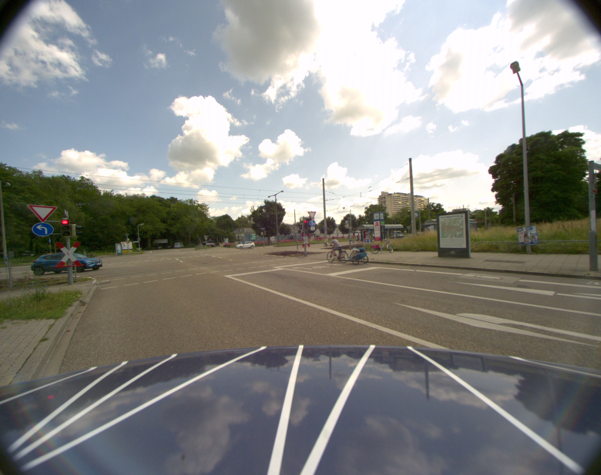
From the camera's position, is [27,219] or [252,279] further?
[27,219]

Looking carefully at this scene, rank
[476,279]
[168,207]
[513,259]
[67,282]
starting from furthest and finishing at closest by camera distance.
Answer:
[168,207], [67,282], [513,259], [476,279]

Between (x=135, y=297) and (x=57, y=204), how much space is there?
56.7 meters

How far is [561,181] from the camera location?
132ft

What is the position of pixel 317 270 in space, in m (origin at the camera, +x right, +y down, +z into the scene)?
(0.83, 1.60, 11.03)

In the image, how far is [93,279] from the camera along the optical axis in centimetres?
1246

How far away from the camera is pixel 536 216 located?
40323 mm

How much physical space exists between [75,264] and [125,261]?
675 inches

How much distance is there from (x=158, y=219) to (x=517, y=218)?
92267mm

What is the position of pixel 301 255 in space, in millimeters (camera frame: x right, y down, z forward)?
(-4, 1645, 21609)

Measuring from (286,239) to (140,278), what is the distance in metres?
60.7

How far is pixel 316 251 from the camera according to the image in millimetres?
27583

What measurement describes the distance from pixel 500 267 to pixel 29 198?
59114mm

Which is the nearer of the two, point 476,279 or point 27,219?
point 476,279

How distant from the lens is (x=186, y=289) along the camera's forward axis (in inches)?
310

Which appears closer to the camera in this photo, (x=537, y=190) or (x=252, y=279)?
(x=252, y=279)

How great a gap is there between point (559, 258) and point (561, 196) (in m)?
47.0

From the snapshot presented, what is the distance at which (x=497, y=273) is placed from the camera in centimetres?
771

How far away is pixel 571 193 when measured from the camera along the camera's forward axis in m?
40.3

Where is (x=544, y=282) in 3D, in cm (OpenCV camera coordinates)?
(763, 133, 663)

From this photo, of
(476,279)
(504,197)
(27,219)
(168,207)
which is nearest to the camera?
(476,279)

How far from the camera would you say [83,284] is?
10.9 meters

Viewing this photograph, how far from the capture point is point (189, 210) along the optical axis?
72.6 meters
